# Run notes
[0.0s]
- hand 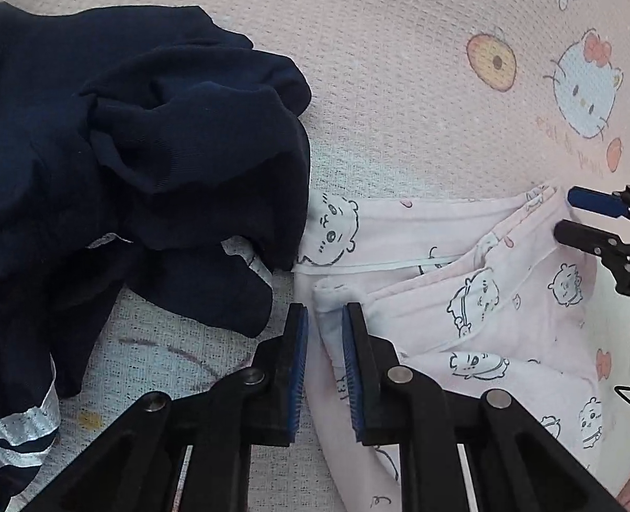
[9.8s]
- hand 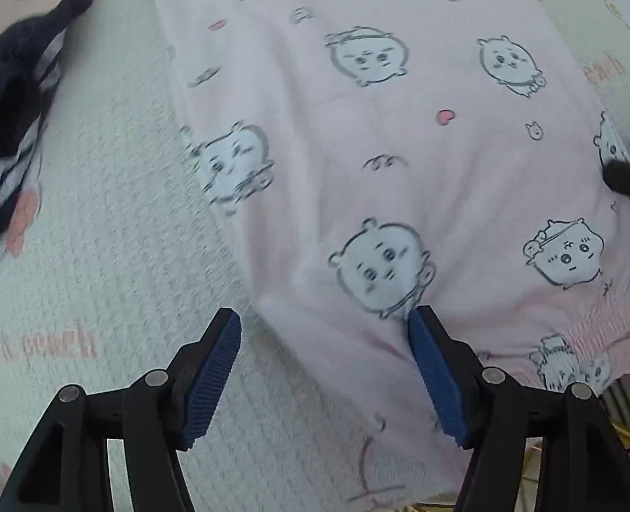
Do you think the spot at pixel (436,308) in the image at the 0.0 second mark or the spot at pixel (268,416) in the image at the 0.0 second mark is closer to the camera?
Closer: the spot at pixel (268,416) in the image at the 0.0 second mark
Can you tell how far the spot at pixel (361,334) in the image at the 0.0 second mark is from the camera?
Its depth is about 9.0cm.
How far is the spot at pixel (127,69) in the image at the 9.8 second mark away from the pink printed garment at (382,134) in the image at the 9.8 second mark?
Somewhere around 16.9cm.
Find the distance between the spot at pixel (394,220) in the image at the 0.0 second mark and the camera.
The spot at pixel (394,220) in the image at the 0.0 second mark sits about 14.1cm away.
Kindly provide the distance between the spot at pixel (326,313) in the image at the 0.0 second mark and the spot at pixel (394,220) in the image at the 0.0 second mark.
I'd say 5.3cm.
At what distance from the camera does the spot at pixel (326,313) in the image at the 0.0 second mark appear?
I'd estimate 12.0cm.
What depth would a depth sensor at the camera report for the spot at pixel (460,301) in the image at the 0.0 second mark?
13.9cm or so.
